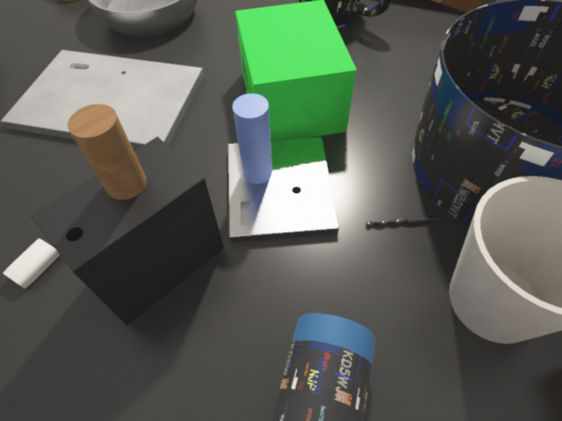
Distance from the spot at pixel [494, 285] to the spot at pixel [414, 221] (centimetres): 10.2 cm
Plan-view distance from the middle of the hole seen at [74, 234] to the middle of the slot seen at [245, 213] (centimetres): 9.6 cm
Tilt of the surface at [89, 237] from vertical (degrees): 90°
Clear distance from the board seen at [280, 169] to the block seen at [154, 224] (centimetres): 0.6 cm
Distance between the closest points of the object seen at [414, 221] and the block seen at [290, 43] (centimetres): 9.3 cm
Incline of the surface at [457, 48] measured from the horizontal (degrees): 88°
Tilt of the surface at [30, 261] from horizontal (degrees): 1°
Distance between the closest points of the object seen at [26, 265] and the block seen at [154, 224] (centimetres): 3.1 cm
